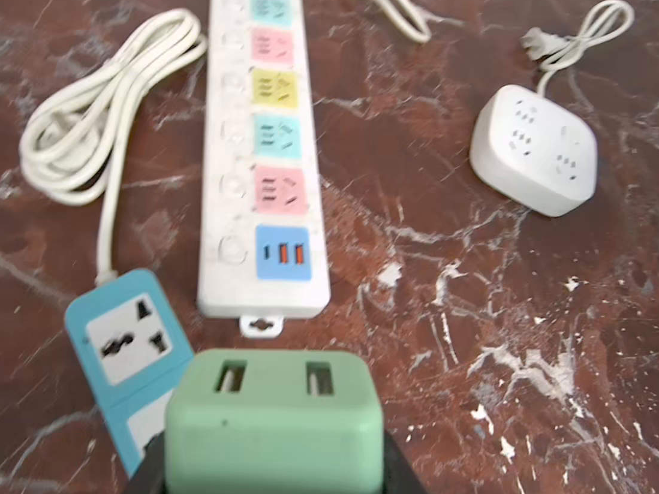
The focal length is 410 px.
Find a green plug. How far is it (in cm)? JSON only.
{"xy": [271, 414], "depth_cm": 7.1}
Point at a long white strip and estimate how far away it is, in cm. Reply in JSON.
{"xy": [268, 147], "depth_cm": 28.2}
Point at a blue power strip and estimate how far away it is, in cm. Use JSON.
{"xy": [130, 347], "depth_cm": 20.8}
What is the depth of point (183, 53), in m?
0.319
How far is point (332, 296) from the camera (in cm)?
27.8
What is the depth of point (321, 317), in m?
0.269
